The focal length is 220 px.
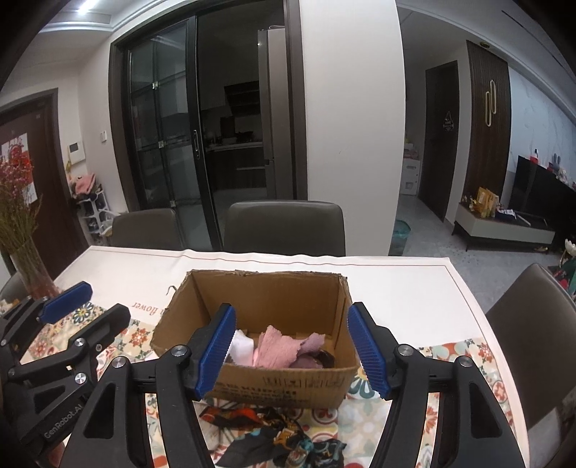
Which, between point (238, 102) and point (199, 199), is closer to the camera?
point (199, 199)

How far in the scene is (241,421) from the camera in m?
0.215

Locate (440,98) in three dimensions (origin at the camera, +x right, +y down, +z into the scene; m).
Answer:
(1.968, -1.978, 1.918)

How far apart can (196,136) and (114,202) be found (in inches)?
41.60

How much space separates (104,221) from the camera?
143.9cm

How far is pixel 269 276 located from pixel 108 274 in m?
0.632

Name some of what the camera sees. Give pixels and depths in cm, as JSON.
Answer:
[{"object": "pink cloth", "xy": [275, 345], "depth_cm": 27.9}, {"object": "dark patterned scarf", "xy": [277, 435], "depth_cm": 18.3}, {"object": "mauve cloth", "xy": [311, 343], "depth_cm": 28.6}, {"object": "white cloth", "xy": [242, 347], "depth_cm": 29.0}, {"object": "open cardboard box", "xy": [169, 325], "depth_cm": 24.0}]

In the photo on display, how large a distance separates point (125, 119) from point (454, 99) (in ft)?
11.083

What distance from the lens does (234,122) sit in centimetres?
313.0

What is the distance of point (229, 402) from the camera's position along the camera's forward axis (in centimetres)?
27.0

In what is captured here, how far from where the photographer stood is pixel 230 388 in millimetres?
226

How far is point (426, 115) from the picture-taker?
2.464 m

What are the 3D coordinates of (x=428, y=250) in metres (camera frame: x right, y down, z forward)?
(1.309, 0.025, 1.830)

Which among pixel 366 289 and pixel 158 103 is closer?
pixel 366 289

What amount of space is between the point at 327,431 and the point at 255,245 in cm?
54.1

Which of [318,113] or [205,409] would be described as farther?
[318,113]

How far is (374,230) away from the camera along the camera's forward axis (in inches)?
55.99

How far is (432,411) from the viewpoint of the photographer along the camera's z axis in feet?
0.722
